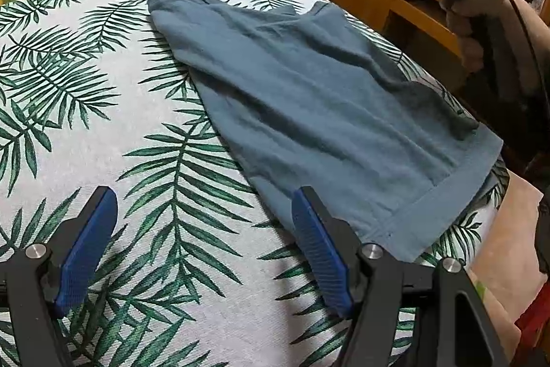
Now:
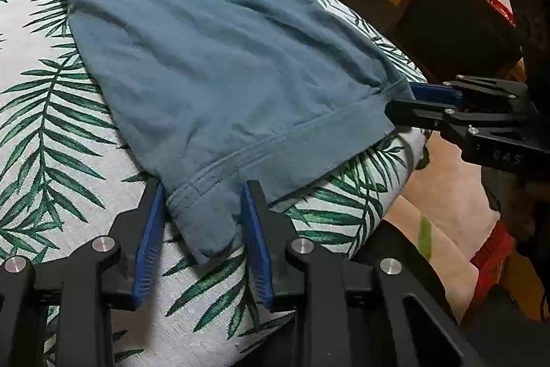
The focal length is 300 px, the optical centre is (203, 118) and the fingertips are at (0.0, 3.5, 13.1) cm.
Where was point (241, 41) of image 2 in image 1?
[357, 115]
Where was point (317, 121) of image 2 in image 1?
[426, 197]
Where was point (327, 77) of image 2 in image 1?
[428, 151]
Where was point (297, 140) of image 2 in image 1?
[413, 217]
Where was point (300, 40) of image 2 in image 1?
[403, 114]
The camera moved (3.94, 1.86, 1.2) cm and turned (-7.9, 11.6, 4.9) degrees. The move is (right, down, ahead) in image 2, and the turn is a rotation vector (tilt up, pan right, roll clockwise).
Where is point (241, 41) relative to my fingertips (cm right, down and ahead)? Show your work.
In image 1: (357, 115)
Lens distortion: too large to triangulate
Depth by eye ≈ 17.8 cm
Right of the camera = (x - centre x) · depth / focal length = (241 - 203) · 17.8 / 300 = 2.3 cm
Down from the camera = (y - centre y) · depth / focal length = (41 - 118) · 17.8 / 300 = -4.6 cm
From the fingertips = (right, down, depth) - fingertips = (2.3, -4.6, 17.8) - (0.0, 3.5, 13.1) = (2.3, -8.1, 4.7) cm
Would closing now pinch that exact spot? no
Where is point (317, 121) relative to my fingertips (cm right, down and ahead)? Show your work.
In image 1: (426, 197)
Lens distortion: too large to triangulate
Depth by eye ≈ 15.3 cm
Right of the camera ≈ 6.1 cm
Down from the camera ≈ 0.2 cm
From the fingertips = (right, down, depth) - fingertips = (6.1, 0.2, 15.3) - (0.0, 3.5, 13.1) = (6.1, -3.3, 2.2) cm
Would closing now pinch that exact spot? no
